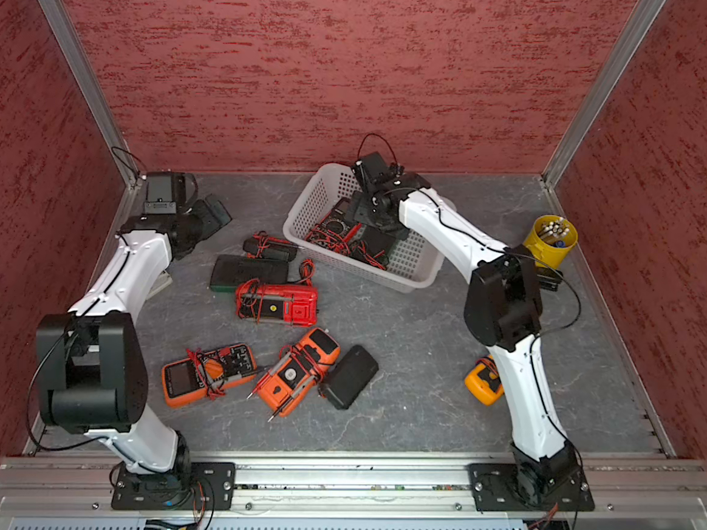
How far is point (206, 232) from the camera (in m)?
0.827
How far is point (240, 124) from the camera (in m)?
1.140
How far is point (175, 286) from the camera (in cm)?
102.2
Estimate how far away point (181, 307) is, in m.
0.976
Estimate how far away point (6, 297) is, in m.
0.784
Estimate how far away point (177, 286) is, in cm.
102.0
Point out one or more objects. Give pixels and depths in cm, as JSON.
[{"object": "black flat multimeter", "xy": [352, 373], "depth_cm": 85.6}, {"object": "orange grey multimeter", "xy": [194, 378], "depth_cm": 82.9}, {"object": "orange multimeter with probes", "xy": [297, 368], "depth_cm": 84.5}]
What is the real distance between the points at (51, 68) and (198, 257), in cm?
50.3
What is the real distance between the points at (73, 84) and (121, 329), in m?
0.769
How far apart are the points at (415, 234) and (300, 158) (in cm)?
38.4
